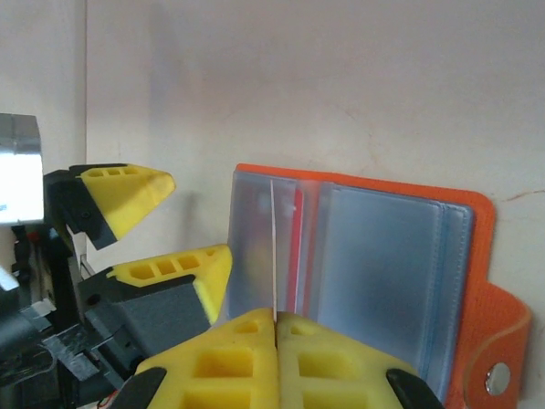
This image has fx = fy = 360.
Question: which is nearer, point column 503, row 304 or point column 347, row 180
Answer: point column 503, row 304

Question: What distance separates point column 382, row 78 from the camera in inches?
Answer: 6.0 inches

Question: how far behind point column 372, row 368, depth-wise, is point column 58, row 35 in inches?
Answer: 21.2 inches

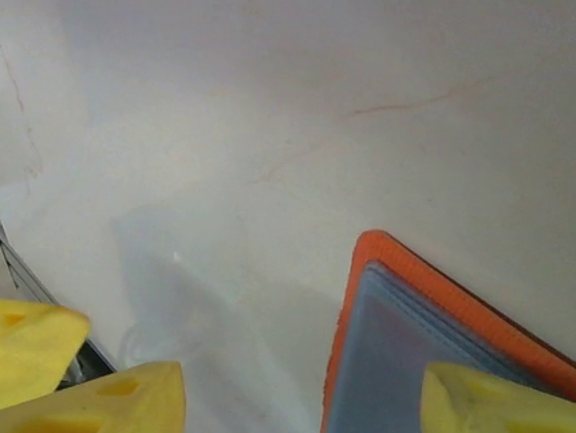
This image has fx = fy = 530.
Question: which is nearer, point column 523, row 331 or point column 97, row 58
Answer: point column 523, row 331

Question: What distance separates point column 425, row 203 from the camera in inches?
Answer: 4.2 inches

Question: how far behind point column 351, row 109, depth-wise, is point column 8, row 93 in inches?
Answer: 8.2 inches

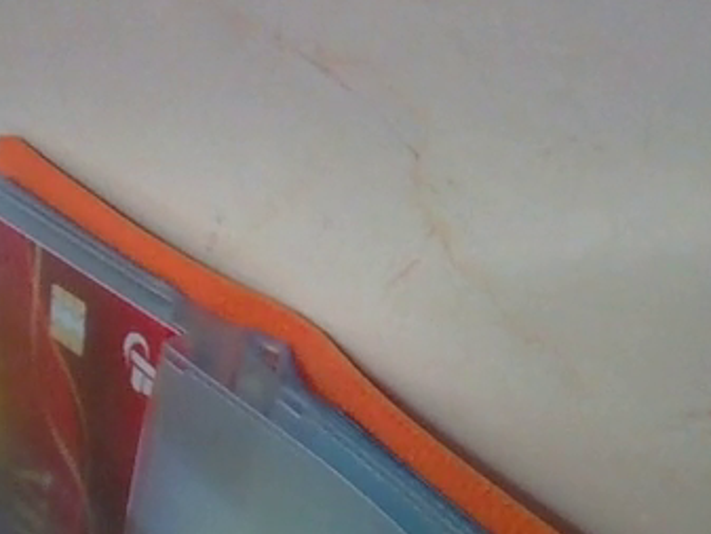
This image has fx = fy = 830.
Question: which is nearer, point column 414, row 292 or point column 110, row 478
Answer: point column 414, row 292

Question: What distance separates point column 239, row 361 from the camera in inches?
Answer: 4.8 inches

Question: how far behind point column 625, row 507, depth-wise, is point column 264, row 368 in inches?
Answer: 0.9 inches

